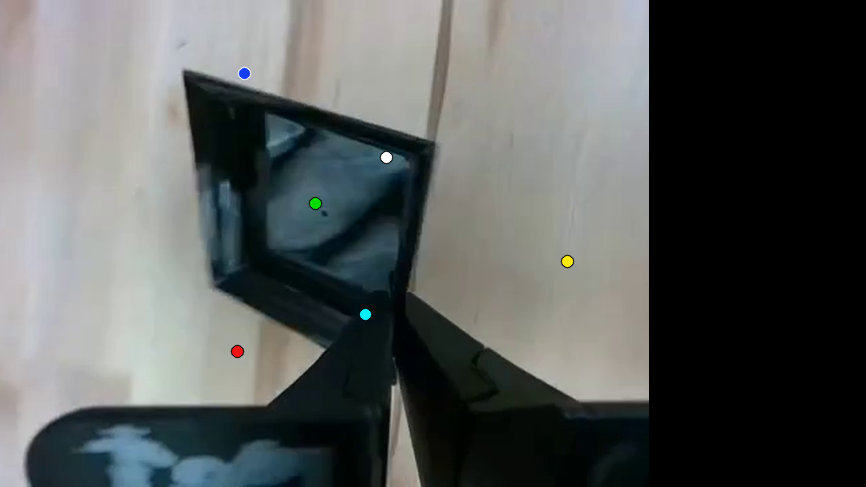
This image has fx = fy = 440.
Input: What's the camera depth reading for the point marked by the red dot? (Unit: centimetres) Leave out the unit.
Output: 14.1
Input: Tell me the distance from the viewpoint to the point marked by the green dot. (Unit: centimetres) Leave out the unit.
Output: 12.3
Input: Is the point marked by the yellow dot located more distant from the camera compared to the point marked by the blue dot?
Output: No
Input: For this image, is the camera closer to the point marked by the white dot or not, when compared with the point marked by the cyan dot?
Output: No
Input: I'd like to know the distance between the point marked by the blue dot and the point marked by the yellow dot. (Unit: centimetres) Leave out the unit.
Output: 10.7
